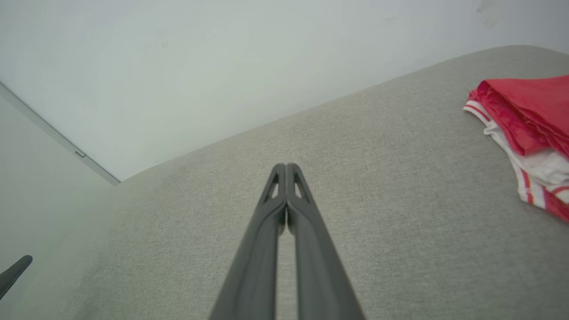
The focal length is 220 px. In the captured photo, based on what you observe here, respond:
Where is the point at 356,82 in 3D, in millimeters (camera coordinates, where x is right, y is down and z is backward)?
(203, -208, -600)

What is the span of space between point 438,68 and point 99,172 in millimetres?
1264

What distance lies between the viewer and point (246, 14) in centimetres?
52.6

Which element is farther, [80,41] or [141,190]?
[80,41]

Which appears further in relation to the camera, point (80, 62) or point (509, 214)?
point (80, 62)

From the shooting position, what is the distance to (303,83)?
0.617 meters

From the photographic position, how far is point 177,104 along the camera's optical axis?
2.314ft

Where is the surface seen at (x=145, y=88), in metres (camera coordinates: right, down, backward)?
(-0.439, -0.222, -0.681)

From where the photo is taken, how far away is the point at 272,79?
24.37 inches

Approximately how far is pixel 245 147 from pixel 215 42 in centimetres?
33.1

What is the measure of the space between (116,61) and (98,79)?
11.0cm

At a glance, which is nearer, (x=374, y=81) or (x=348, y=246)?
(x=348, y=246)

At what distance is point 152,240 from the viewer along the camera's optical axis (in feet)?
1.115

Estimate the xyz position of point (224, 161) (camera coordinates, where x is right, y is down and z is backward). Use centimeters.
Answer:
(-11.8, 0.6, -43.6)

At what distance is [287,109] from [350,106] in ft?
0.985

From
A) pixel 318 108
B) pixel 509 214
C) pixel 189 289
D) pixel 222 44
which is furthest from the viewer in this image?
pixel 222 44

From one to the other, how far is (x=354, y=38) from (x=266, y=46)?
0.222 meters

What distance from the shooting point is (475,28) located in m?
0.488

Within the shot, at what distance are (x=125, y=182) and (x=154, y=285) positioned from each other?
50.4cm

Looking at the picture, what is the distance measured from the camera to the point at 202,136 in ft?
2.540

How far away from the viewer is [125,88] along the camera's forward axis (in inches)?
27.04

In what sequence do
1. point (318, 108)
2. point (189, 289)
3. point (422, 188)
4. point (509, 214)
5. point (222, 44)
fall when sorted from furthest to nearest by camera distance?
1. point (222, 44)
2. point (318, 108)
3. point (189, 289)
4. point (422, 188)
5. point (509, 214)

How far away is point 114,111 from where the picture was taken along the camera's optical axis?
2.463ft
